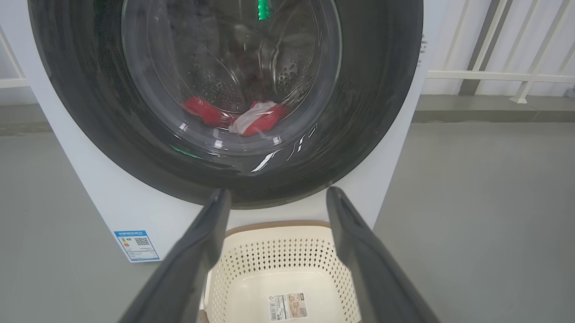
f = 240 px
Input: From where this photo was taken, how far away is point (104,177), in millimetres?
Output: 405
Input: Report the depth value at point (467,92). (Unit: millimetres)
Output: 1363
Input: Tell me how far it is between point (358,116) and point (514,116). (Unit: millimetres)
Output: 1500
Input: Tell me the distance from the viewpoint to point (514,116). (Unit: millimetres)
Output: 1337
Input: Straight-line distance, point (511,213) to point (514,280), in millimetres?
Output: 313
